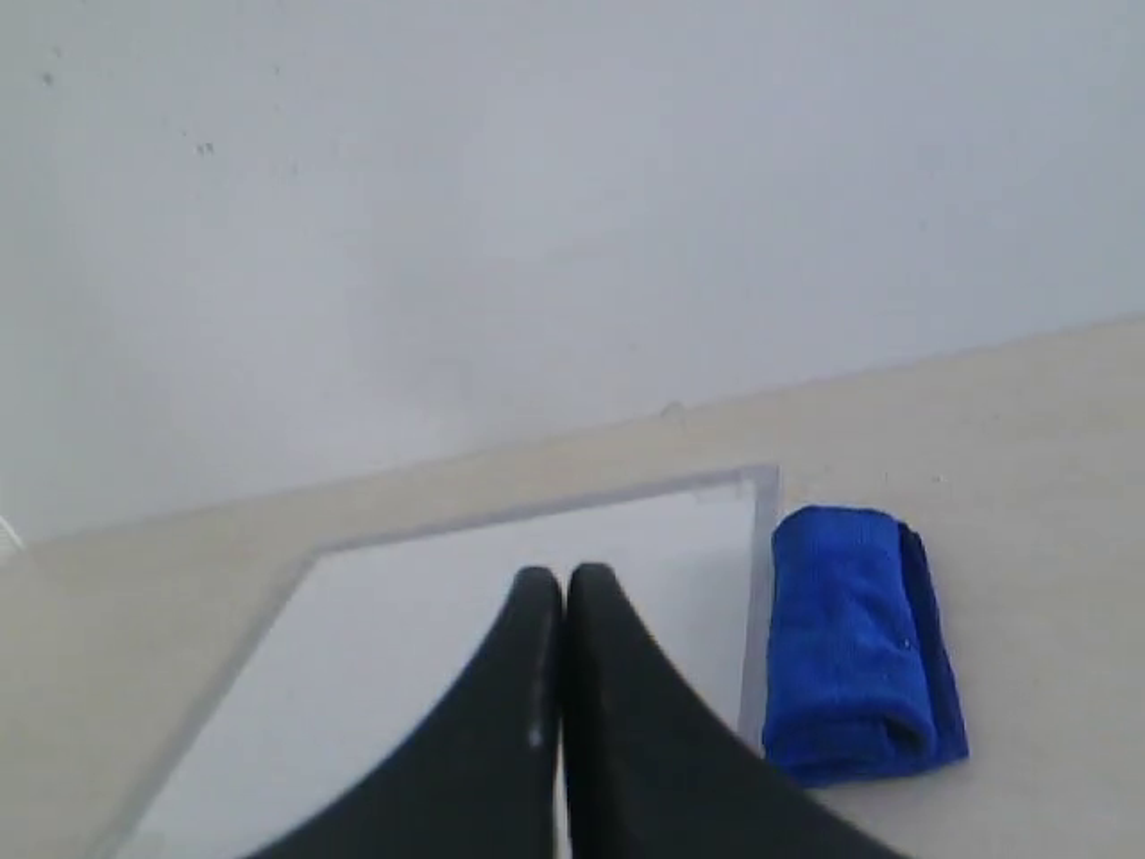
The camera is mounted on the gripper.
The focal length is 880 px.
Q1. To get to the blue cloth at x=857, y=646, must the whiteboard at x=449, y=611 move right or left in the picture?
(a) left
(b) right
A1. (b) right

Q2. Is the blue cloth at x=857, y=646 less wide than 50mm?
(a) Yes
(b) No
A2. (b) No

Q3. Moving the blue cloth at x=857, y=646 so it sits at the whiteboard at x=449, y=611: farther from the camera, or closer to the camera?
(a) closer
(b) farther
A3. (b) farther

